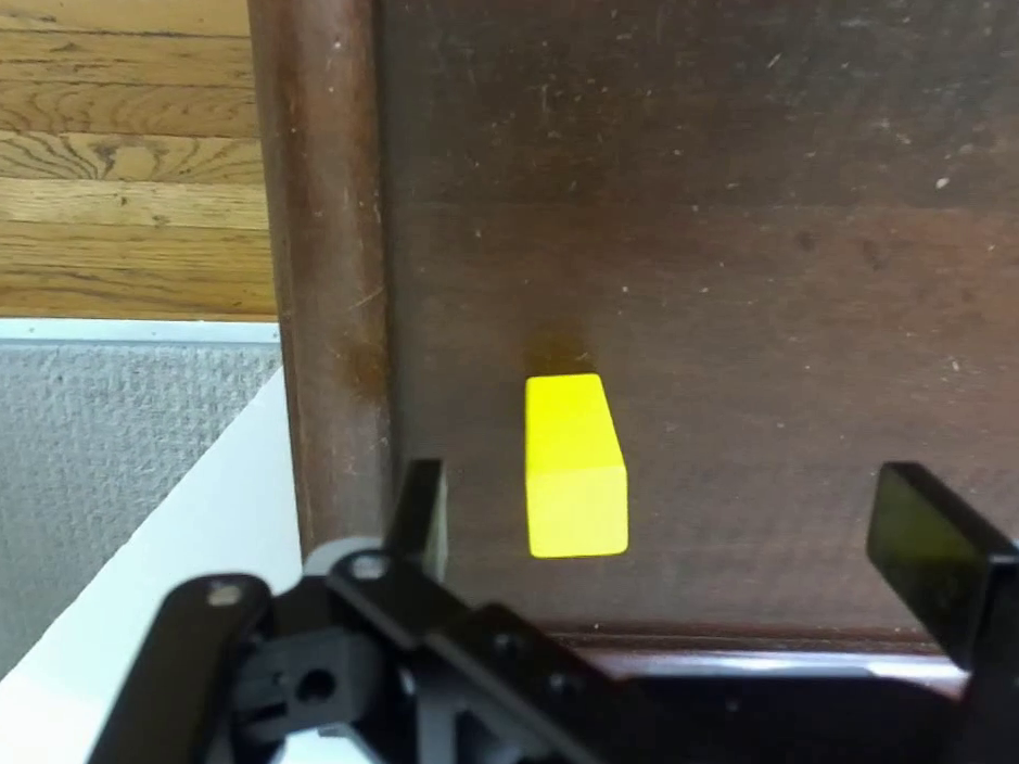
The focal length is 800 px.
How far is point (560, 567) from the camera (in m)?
0.327
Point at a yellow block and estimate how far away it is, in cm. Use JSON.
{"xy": [573, 462], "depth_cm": 22.2}
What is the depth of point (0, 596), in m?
1.140
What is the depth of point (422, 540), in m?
0.127
